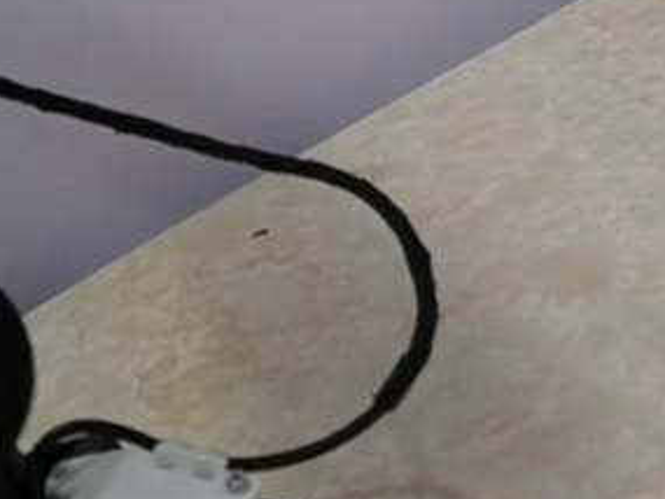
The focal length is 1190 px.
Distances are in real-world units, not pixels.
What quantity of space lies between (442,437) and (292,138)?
42.7 centimetres

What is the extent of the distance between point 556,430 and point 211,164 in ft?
1.522

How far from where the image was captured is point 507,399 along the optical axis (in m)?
0.496

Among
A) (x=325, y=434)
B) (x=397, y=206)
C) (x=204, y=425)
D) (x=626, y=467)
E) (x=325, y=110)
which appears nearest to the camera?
(x=626, y=467)

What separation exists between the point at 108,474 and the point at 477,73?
0.544 metres

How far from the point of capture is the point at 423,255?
24.21 inches

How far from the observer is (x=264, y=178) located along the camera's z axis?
82.8 centimetres

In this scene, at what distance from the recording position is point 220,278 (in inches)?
28.58

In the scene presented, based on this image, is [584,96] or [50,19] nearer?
[584,96]

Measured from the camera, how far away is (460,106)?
78.7 cm

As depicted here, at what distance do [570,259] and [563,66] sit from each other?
0.239 meters

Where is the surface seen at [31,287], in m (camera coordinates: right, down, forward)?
(-0.218, 0.027, 0.860)

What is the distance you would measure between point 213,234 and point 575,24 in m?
0.291

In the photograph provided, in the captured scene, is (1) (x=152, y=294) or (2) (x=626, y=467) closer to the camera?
(2) (x=626, y=467)

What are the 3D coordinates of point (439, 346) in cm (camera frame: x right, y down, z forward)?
(5.0, 4.5, 55.4)

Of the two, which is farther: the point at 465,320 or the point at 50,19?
the point at 50,19

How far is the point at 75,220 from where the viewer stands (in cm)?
85.4

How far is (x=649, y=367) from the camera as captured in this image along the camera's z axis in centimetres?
47.1

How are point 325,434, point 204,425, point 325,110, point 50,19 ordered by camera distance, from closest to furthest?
point 325,434
point 204,425
point 50,19
point 325,110

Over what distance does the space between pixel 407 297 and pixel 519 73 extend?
249 millimetres

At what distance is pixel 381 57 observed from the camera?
88.3 centimetres

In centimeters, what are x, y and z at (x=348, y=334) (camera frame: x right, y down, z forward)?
(0.8, 4.3, 60.1)

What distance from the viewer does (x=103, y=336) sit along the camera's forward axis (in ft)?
2.393
